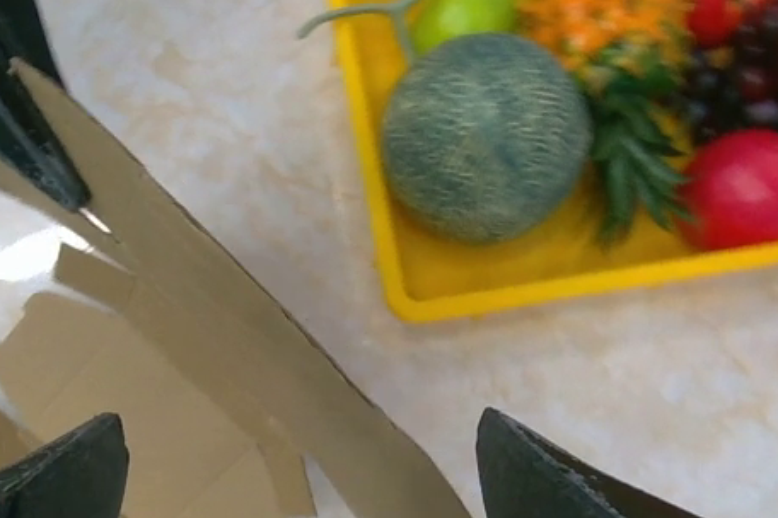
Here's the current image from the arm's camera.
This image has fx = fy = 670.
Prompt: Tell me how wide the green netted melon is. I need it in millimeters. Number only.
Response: 112

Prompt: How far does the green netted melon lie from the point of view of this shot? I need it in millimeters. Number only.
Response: 341

